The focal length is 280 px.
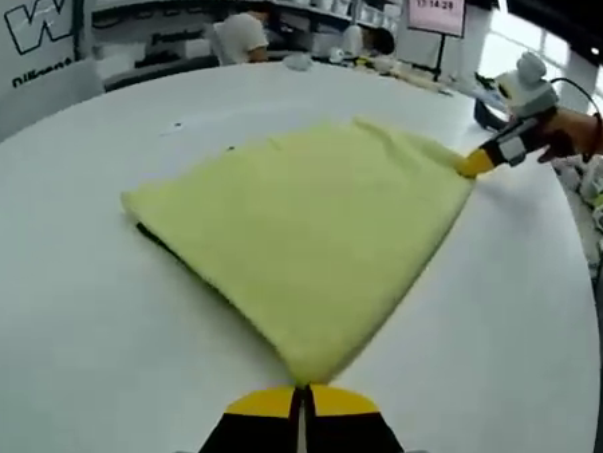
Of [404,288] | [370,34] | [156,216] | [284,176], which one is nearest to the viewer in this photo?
[404,288]

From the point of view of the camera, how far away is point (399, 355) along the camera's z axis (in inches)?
5.48

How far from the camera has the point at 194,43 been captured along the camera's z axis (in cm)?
185.1

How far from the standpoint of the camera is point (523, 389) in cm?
11.9

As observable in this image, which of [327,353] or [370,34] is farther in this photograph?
[370,34]

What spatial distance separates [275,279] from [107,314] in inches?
4.24

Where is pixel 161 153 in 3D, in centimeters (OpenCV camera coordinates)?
(-16.6, -9.2, 30.6)

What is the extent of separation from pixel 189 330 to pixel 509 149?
0.386m

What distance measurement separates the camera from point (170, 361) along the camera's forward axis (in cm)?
12.3

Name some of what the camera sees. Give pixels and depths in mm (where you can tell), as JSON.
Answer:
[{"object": "round white table", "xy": [62, 342], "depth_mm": 114}, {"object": "person", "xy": [241, 38], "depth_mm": 1576}, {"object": "pale yellow garment", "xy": [308, 228], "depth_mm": 205}, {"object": "template", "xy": [170, 249], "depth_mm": 184}, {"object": "screen", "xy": [436, 8]}]

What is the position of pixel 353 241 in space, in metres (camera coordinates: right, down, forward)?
(0.037, 0.011, 0.201)

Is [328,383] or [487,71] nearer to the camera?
[328,383]

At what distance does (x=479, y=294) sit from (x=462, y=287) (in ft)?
0.050

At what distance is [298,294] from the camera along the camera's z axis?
159 mm

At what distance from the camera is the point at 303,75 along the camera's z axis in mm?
842

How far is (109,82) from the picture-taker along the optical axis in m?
1.346

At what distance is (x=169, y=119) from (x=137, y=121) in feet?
0.225

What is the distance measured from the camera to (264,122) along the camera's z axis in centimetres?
40.5
